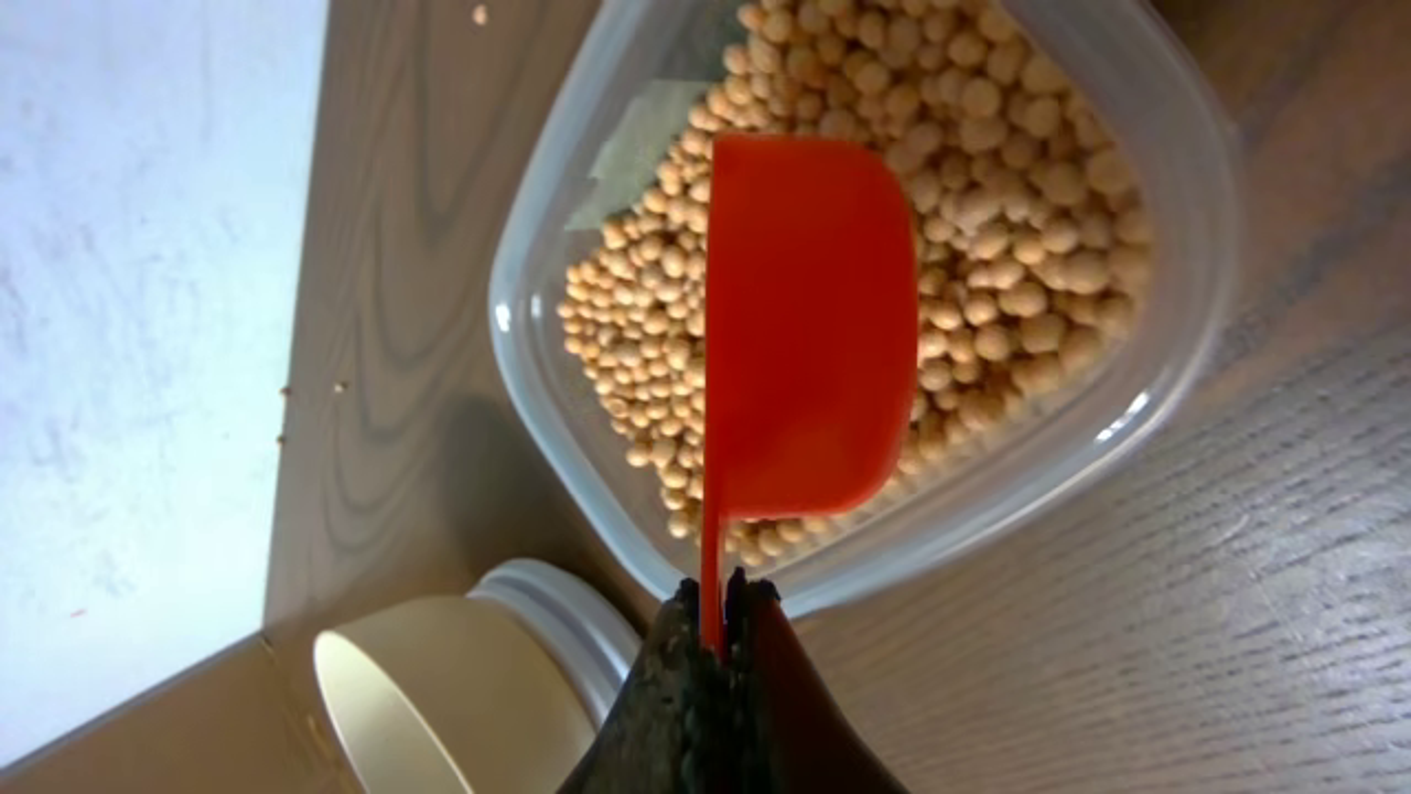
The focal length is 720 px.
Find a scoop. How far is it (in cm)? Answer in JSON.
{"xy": [810, 265], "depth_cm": 9.3}
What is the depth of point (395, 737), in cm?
37.8
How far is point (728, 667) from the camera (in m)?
0.08
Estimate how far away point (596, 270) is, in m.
0.19
